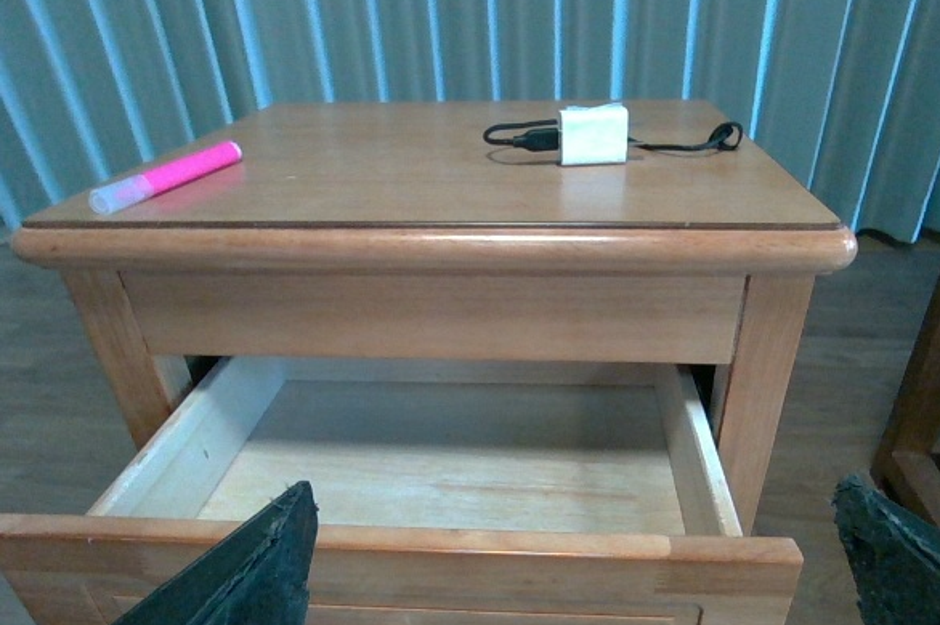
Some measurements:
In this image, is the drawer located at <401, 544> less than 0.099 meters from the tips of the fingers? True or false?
False.
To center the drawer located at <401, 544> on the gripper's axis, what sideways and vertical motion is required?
Left: 0.058 meters / down: 0.144 meters.
